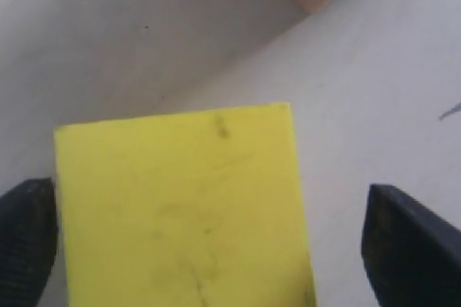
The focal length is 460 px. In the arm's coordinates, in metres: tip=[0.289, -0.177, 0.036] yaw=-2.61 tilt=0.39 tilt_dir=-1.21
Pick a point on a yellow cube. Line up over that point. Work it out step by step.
Yellow cube: at (180, 245)
Spot straight below the gripper: (217, 215)
Offset right in the image ≈ -0.009 m
Offset up in the image ≈ -0.006 m
Image right, in the arm's axes = (cos(yaw), sin(yaw)) = (cos(-2.61), sin(-2.61)) = (-0.862, -0.507)
Image up, in the arm's axes = (-sin(yaw), cos(yaw)) = (0.507, -0.862)
Move = offset right · image right + offset up · image up = -0.009 · (-0.862, -0.507) + (-0.006) · (0.507, -0.862) = (0.005, 0.010) m
New position = tip + move = (0.289, -0.177) + (0.005, 0.010) = (0.294, -0.167) m
Length of the move = √(0.005² + 0.010²) = 0.011 m
Lined up before the move (within 0.02 m)? 0.011 < 0.02, so yes
